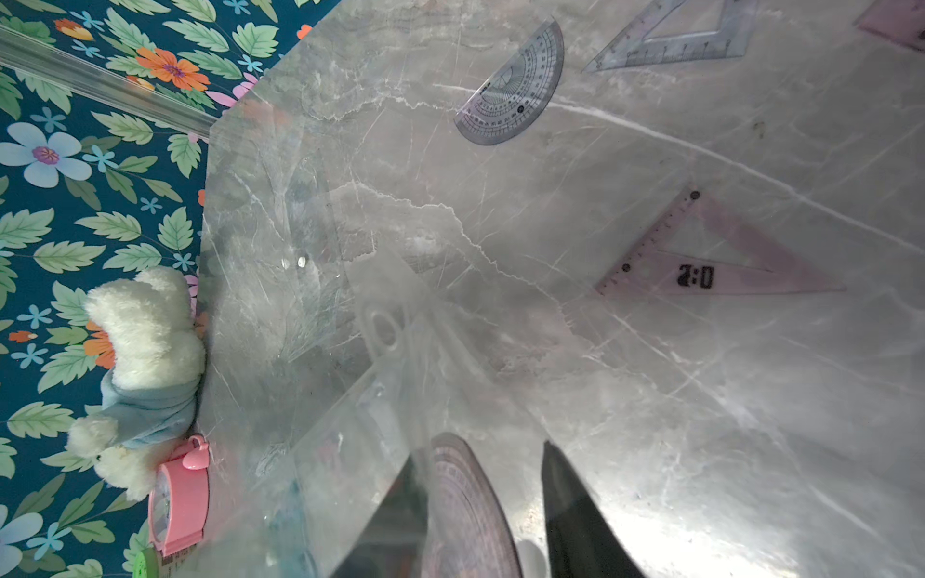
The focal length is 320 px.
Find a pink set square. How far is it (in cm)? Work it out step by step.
Pixel: (720, 265)
Edge pixels: (718, 202), (720, 294)
Size in pixels = sqrt((720 - 718)^2 + (294 - 202)^2) = 92 px
True size ≈ 4.5 cm
Distance from the camera = focal length * true size / size in pixels = 320 * 4.5 / 92 = 15.7 cm
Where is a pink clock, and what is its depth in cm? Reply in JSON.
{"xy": [179, 495], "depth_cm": 45.1}
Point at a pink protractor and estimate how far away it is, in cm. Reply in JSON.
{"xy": [465, 500], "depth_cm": 23.3}
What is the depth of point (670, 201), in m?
0.182
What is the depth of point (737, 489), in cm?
15.4
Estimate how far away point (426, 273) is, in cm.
27.7
